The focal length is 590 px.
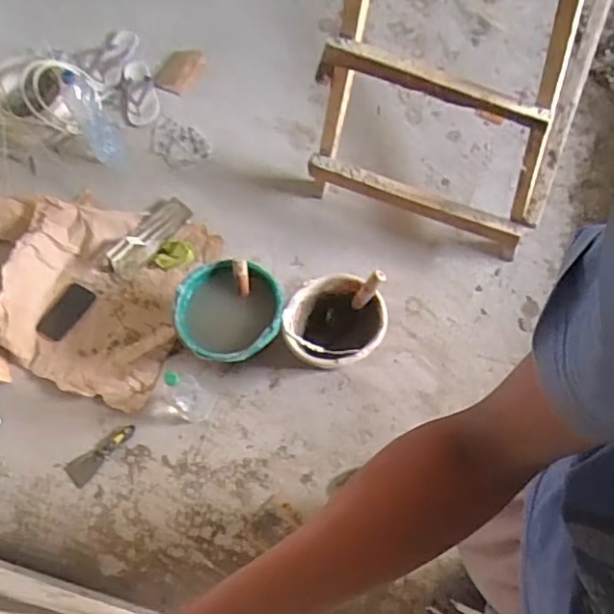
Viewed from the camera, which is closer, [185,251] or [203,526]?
[203,526]

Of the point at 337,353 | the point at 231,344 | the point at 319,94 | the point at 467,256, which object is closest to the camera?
the point at 337,353

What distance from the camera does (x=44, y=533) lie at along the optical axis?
1462 mm

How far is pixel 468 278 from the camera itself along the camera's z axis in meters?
1.683

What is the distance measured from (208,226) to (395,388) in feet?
2.372

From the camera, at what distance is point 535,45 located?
6.364 ft

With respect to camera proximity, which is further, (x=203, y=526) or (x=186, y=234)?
(x=186, y=234)

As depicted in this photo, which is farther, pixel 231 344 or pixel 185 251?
pixel 185 251

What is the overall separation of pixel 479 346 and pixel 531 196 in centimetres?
40.0

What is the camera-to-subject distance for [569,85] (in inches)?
57.94

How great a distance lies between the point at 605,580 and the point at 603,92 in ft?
6.137

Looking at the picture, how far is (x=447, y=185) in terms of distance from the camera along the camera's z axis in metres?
1.791

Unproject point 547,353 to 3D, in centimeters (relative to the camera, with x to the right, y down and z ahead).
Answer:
(13.4, 2.6, 32.5)

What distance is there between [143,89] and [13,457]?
119.6 cm

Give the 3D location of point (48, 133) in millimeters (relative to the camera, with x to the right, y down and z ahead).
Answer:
(-761, -502, 1871)

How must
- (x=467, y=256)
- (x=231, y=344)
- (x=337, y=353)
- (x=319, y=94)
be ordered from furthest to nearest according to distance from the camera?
1. (x=319, y=94)
2. (x=467, y=256)
3. (x=231, y=344)
4. (x=337, y=353)

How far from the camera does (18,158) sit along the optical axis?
1924 mm

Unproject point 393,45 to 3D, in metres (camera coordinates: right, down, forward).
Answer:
(0.273, -0.798, 1.950)

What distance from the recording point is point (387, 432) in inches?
59.34

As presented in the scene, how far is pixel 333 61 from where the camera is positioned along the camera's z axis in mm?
1303

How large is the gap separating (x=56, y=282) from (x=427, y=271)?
3.440 feet

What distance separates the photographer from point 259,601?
34.9 centimetres

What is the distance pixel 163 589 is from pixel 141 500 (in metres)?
0.226
